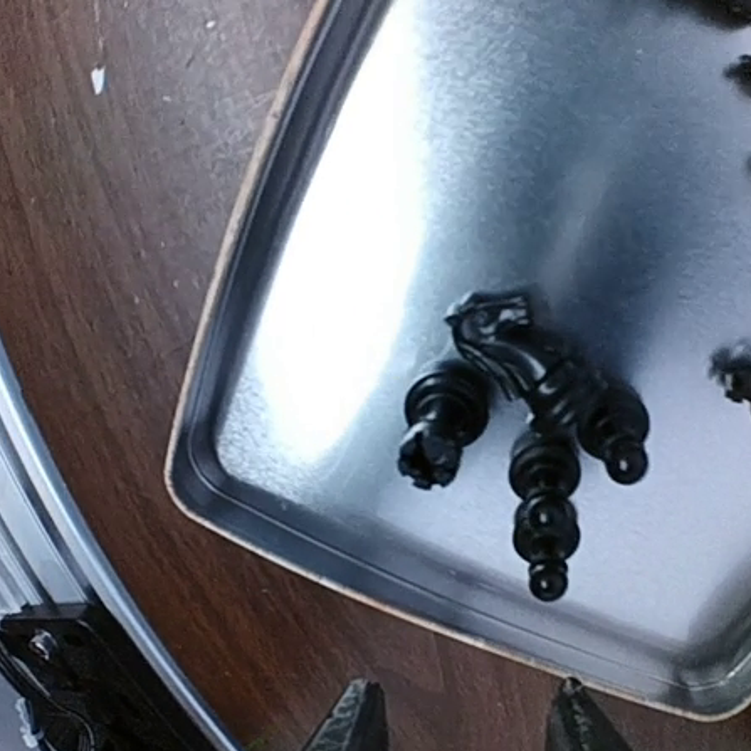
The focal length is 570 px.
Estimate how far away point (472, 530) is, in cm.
13.6
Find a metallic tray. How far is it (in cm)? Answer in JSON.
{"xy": [464, 147], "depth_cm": 10.4}
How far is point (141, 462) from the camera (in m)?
0.141
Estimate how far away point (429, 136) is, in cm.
10.4
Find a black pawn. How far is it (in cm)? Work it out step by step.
Pixel: (545, 471)
Endpoints: (516, 515), (575, 515)
Apparent size = 575 - 516 = 59 px
Physical size: about 1.2 cm
Distance from the camera = focal length * physical size / apparent size = 570 * 1.2 / 59 = 11.6 cm
